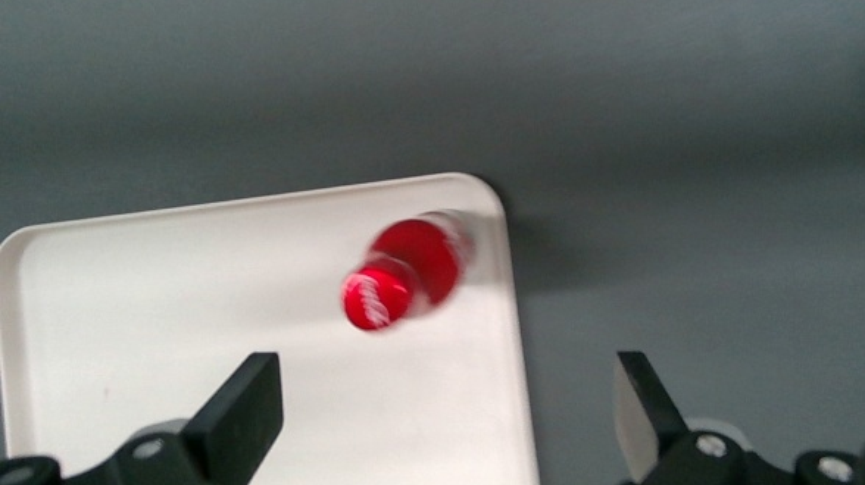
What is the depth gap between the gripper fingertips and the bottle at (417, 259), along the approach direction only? 124 mm forward.
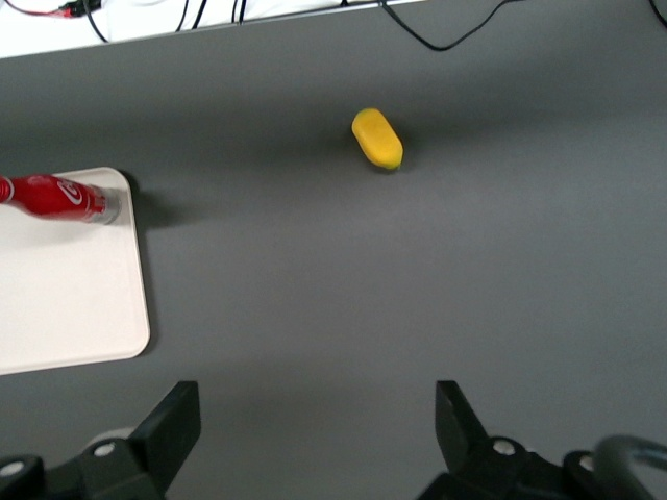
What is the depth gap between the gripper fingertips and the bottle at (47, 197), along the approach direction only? 286 mm forward.
